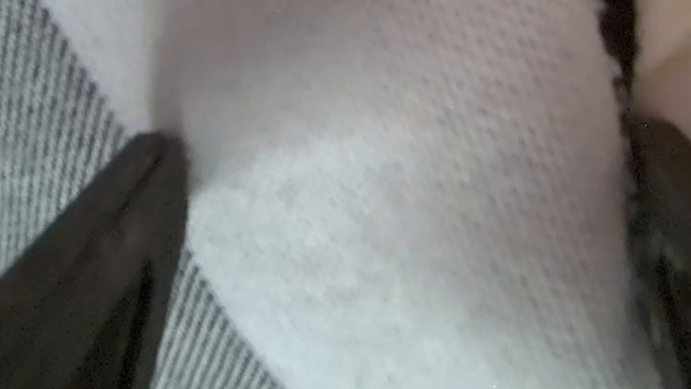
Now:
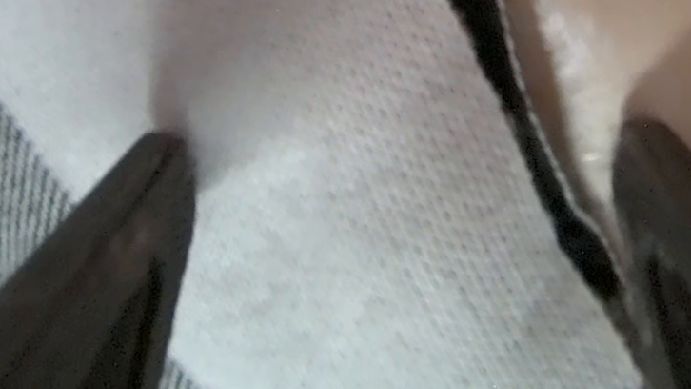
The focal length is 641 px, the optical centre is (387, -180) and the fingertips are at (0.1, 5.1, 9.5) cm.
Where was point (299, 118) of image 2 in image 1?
[412, 92]
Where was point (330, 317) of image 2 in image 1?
[428, 316]
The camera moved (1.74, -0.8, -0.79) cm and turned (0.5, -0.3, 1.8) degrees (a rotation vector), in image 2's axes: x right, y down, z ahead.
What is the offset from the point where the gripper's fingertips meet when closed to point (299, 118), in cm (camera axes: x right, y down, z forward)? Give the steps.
Match in image 1: (412, 92)
Lens distortion: small
Corrected for the turn = (412, 92) rotated by (-0.5, 0.3, -1.8) degrees = (424, 98)
Parallax in x = 424 - 299 = 125 px
Pixels from centre = 424 - 387 = 37 px
Depth = (focal length * move right - pixels from centre * move ahead) / parallax = (641 * 1.74 - 37 * (-0.79)) / 125 = (1115.34 - (-29.23)) / 125 = 1144.57 / 125 = 9.2 cm
Right of the camera ≈ -1.3 cm
Down from the camera ≈ 4.0 cm
Offset = (right, down, depth) - fingertips = (-1.3, 4.0, 9.2) - (0.1, 5.1, 9.5) = (-1.4, -1.1, -0.3) cm
Would the fingertips close on that exact spot? maybe
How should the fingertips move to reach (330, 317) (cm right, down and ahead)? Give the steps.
Match in image 1: (428, 316)
Lens distortion: small
Corrected for the turn = (428, 316) rotated by (-0.5, 0.3, -1.8) degrees = (447, 324)
Parallax in x = 447 - 330 = 117 px
Pixels from centre = 447 - 387 = 60 px
Depth = (focal length * move right - pixels from centre * move ahead) / parallax = (641 * 1.74 - 60 * (-0.79)) / 117 = (1115.34 - (-47.4)) / 117 = 1162.74 / 117 = 9.9 cm
Right of the camera ≈ -0.9 cm
Down from the camera ≈ 7.1 cm
Offset = (right, down, depth) - fingertips = (-0.9, 7.1, 9.9) - (0.1, 5.1, 9.5) = (-1.0, 2.0, 0.4) cm
Would the fingertips close on that exact spot? no
